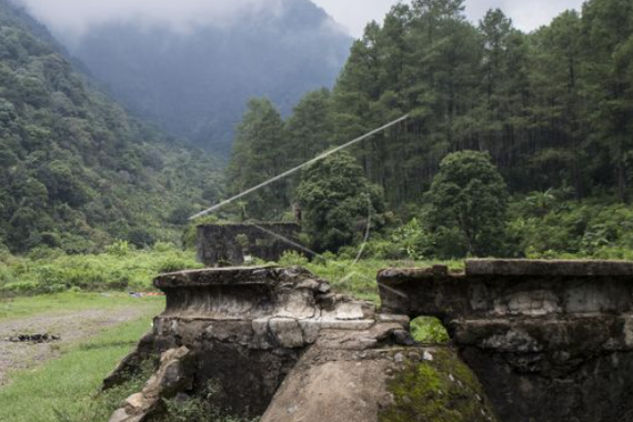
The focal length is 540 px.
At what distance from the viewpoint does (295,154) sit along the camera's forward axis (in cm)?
3676

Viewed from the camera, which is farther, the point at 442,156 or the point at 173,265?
the point at 442,156

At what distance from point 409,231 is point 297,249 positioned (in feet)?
19.9

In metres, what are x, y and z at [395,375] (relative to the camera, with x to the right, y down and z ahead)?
(0.51, 1.06, 3.43)

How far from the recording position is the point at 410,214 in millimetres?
29673

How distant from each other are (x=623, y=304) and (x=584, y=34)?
2909 centimetres

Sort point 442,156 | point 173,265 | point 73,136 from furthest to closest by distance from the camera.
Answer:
point 73,136
point 442,156
point 173,265

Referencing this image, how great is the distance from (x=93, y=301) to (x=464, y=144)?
22.5 meters

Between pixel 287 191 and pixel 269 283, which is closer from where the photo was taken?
pixel 269 283

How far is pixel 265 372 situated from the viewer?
14.3 ft

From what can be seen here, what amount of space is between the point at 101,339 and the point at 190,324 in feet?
24.5

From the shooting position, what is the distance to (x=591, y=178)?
29.9m

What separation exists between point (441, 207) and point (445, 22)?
630 inches

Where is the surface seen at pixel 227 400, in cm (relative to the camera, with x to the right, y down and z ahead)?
(-77, 163, 454)

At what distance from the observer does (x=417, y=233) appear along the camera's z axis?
23686 millimetres

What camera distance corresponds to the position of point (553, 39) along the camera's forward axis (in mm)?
31694

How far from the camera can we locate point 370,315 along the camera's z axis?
13.7 feet

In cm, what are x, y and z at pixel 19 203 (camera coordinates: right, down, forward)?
(-2256, -55, 3997)

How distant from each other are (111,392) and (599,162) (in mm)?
29474

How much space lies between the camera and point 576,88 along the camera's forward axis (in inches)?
1146

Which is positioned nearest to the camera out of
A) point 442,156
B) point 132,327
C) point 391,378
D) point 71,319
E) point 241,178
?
point 391,378

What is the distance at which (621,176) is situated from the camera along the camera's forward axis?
26.2m
